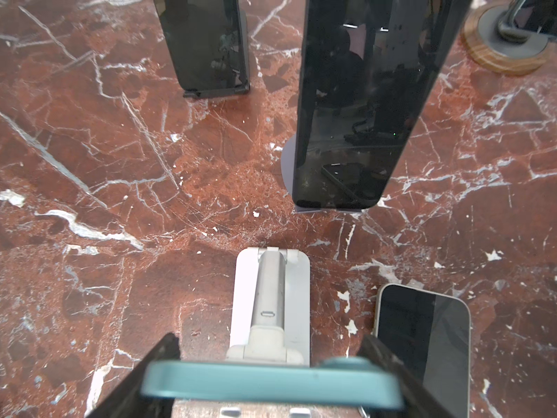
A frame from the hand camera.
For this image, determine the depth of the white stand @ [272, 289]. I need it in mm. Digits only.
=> 169
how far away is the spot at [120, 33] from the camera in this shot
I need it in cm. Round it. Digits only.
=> 30
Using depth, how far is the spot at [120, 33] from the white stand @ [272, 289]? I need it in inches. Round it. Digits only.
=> 14
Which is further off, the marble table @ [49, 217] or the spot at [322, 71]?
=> marble table @ [49, 217]
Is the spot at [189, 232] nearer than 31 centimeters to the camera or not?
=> yes
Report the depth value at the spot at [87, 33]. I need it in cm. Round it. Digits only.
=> 30
